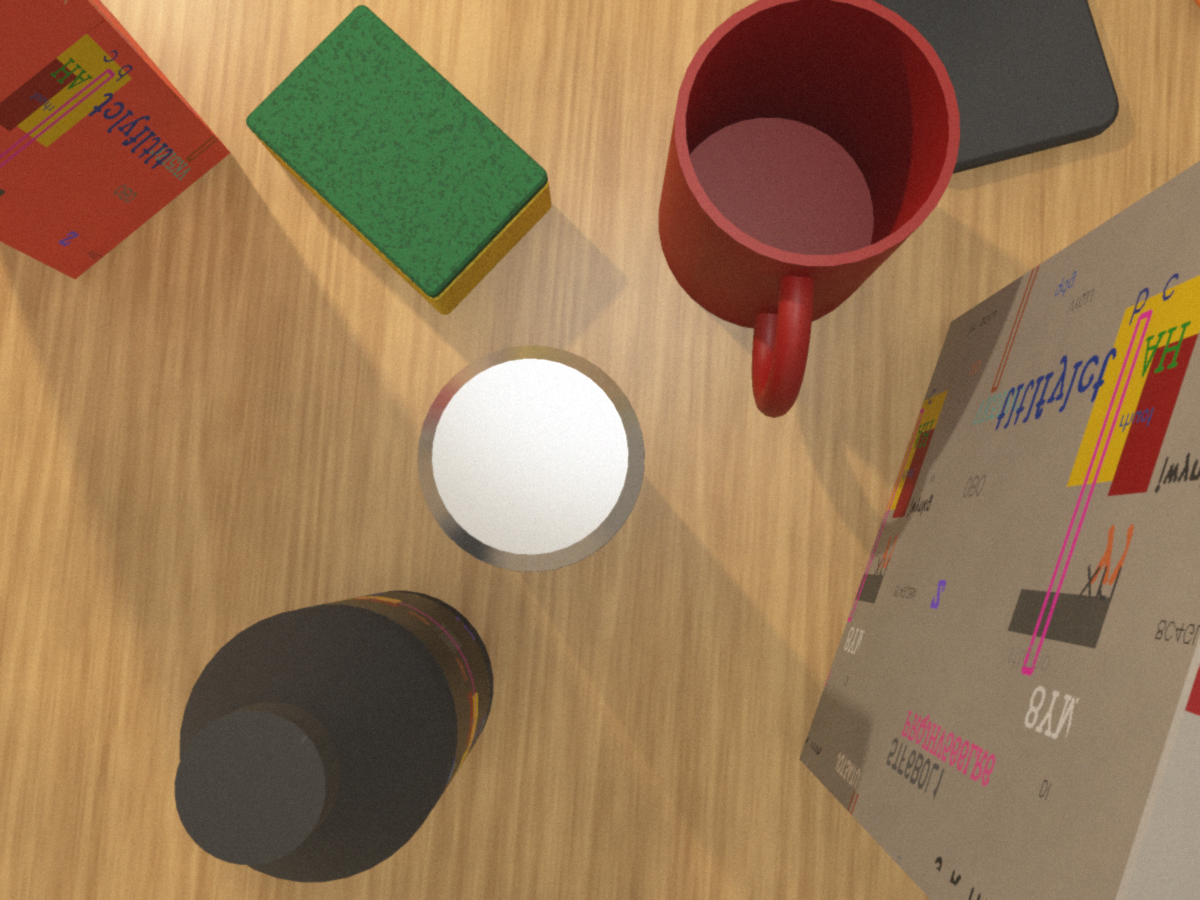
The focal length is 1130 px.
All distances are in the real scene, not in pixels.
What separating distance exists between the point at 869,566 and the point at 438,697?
17.3 centimetres

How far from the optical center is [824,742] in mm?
359

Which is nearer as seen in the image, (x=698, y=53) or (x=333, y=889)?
(x=698, y=53)

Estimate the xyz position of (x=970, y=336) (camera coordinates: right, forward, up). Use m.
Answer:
(0.119, 0.363, 0.036)

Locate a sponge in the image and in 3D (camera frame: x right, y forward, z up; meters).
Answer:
(403, 159), at (-0.064, 0.368, 0.095)

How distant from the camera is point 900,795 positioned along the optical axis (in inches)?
10.67

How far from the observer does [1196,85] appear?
0.405m

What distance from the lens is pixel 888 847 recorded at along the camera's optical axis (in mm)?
266

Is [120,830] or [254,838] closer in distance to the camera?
[254,838]

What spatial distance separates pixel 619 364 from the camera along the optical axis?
15.61 inches

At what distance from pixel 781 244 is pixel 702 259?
60 mm

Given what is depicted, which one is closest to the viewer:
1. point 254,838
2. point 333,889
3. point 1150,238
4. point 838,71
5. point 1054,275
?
point 254,838

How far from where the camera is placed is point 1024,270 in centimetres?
39.9

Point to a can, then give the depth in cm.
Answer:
[531,458], 25.9 cm

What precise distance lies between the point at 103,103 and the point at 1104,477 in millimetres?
287

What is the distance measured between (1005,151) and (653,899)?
0.933 ft

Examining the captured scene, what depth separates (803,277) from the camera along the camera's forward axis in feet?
1.048

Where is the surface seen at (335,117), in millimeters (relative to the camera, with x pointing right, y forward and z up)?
(-86, 369, 109)

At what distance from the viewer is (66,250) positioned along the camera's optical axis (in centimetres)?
37.9
